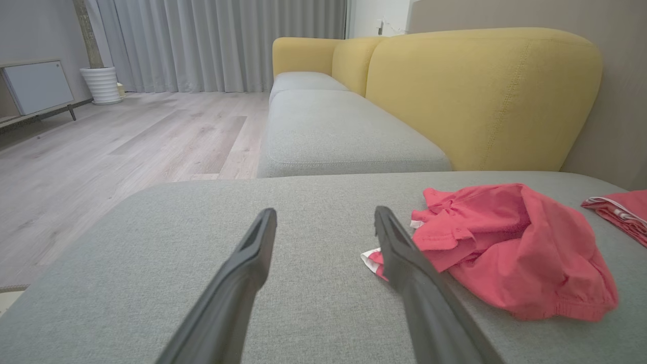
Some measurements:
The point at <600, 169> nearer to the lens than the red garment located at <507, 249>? No.
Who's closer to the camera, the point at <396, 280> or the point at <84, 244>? The point at <396, 280>.
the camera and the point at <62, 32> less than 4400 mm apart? Yes.
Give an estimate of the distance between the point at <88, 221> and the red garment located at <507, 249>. It's about 1277 mm.
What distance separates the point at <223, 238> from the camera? That's 316 mm.
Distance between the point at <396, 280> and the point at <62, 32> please About 3754 mm.
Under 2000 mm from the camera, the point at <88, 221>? Yes.
